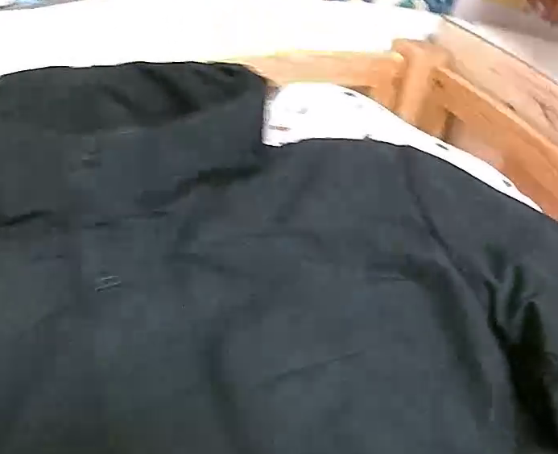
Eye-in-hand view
(1) Let me know the depth of the spot at pixel (251,269). Report lengths in mm. A rough figure will do. Don't use digits.
Solution: Three hundred twelve millimetres
(2) What depth would a depth sensor at the camera report for the spot at pixel (192,189) in mm? A rough figure will do. Don't use digits.
Solution: Three hundred seventy-seven millimetres
(3) In terms of distance from the camera, by what margin does the spot at pixel (438,392) exceed the spot at pixel (72,393) in mm? A rough figure will do. Don't use digits.
Solution: Forty-two millimetres
(4) Which one's further back, the spot at pixel (68,406) or the spot at pixel (26,289)?
Solution: The spot at pixel (26,289)
(5) what is distance of the spot at pixel (22,377) to the camera
Report lengths in mm. A rough figure will do. Don't use digits.
Solution: Two hundred twenty-three millimetres
(6) how far apart the spot at pixel (438,392) and the spot at pixel (26,289)
Report lengths in mm. A rough figure will do. Don't use digits.
Solution: Two hundred fifty-five millimetres
